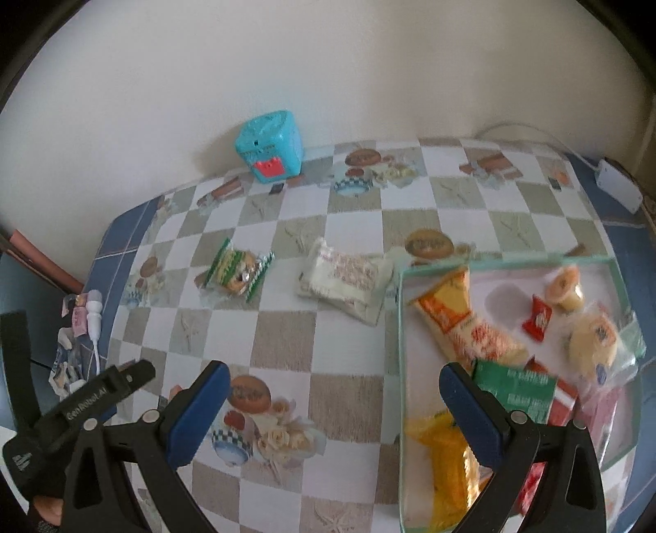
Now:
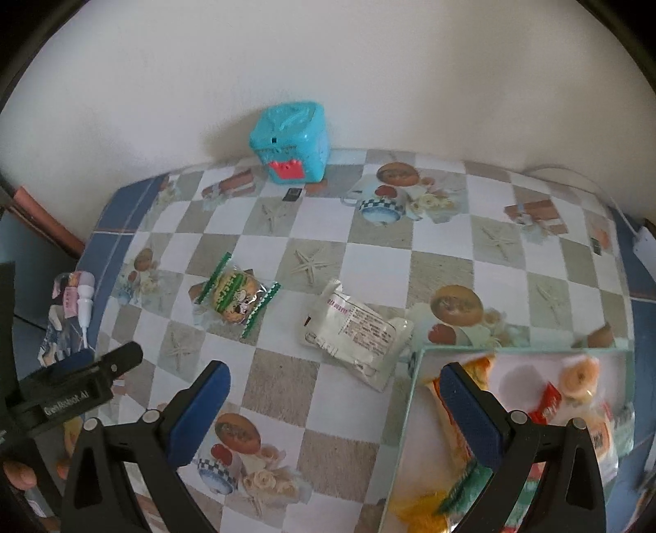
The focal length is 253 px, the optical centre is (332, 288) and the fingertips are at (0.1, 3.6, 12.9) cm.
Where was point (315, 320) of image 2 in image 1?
[307, 271]
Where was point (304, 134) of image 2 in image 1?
[280, 135]
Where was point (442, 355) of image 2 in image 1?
[421, 276]
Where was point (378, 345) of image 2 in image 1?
[363, 281]
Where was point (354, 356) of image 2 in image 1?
[345, 294]
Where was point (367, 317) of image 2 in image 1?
[350, 260]
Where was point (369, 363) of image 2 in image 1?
[359, 299]
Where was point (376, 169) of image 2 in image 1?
[344, 157]
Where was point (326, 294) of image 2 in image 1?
[314, 250]
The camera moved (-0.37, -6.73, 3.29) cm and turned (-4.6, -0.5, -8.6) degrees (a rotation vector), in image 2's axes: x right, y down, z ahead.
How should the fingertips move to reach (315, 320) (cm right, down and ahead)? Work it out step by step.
Same point in image 1: (307, 271)
Lens distortion: small
Corrected for the turn = (307, 271) rotated by (4.6, 0.5, 8.6) degrees = (313, 247)
Parallax in y = 247 − 320 = -73 px
Pixels from centre = 247 − 288 = -41 px
Depth = (focal length × move down − pixels from centre × move ahead) / parallax = (253 × (-6.73) − (-41) × 3.29) / (-73) = (-1702.69 − (-134.89)) / (-73) = -1567.8 / (-73) = 21.5 cm
Right of the camera = (x − centre x) × depth / focal length = (315 − 332) × 21.5 / 253 = -1.4 cm
Down from the camera = (y − centre y) × depth / focal length = (320 − 288) × 21.5 / 253 = 2.7 cm
Offset = (right, down, depth) − fingertips = (-1.4, 2.7, 21.5) − (0.1, 3.6, 12.9) = (-1.5, -0.9, 8.6) cm
Between the fingers? no
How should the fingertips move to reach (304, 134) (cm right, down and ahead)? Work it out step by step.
Same point in image 1: (280, 135)
Lens distortion: too large to triangulate
Estimated depth ≈ 22.9 cm
Right of the camera ≈ -2.9 cm
Down from the camera ≈ -16.2 cm
Offset = (right, down, depth) − fingertips = (-2.9, -16.2, 22.9) − (0.1, 3.6, 12.9) = (-3.0, -19.8, 10.0) cm
Between the fingers? no
